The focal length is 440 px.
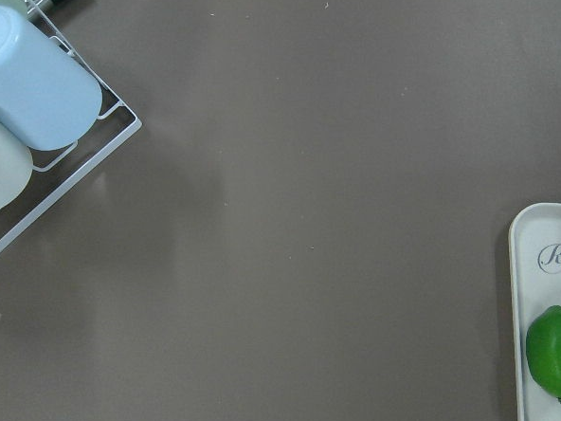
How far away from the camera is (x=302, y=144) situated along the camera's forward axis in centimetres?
42.4

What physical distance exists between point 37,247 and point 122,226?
0.080 m

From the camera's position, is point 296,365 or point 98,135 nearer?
point 296,365

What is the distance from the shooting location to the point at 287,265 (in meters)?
0.399

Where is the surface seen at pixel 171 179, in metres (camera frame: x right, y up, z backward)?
(-0.103, 0.029, -0.419)

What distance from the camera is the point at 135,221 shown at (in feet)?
1.347

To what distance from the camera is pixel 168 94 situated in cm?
43.8

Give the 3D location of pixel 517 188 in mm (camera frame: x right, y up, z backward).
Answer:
(223, 21, -411)

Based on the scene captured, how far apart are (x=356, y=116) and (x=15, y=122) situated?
0.288 metres

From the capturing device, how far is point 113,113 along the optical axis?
1.417 feet

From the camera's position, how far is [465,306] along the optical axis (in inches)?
15.31

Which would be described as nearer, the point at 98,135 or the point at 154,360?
the point at 154,360

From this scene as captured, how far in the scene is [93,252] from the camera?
1.329 feet

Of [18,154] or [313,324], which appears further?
[313,324]

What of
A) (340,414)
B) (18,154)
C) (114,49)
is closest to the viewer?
(18,154)

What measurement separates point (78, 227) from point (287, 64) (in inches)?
10.07

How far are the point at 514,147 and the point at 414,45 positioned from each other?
0.140 metres

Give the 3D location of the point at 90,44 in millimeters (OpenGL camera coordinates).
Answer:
(-194, 170, -452)

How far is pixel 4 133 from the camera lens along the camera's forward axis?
1.027 ft

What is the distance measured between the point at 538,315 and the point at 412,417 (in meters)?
0.143

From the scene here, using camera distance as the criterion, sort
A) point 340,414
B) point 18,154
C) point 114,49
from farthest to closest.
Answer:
point 114,49 > point 340,414 > point 18,154

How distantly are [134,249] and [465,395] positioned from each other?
1.040ft

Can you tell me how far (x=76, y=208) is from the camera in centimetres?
41.5
